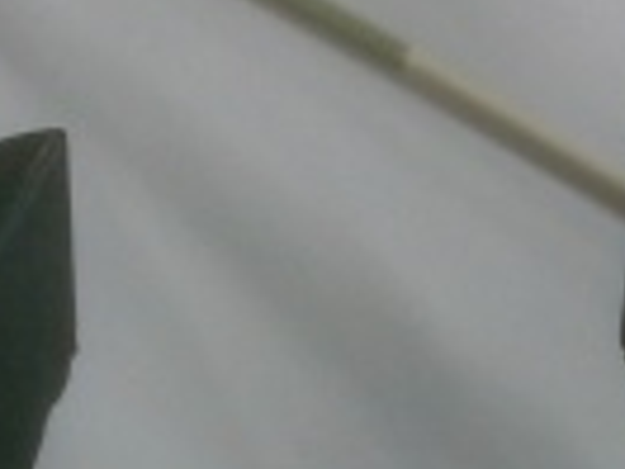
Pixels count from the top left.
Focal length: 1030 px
distance camera the spot at pixel column 101, row 220
A. 50.6 centimeters B. 13.3 centimeters C. 6.8 centimeters D. 26.0 centimeters
=> D.
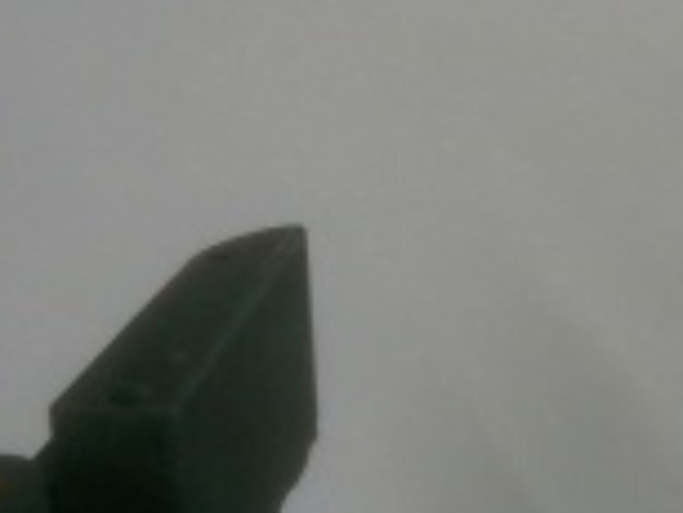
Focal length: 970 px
distance camera the spot at pixel column 323, row 305
A. 10.0 centimeters B. 20.3 centimeters C. 41.3 centimeters
=> B.
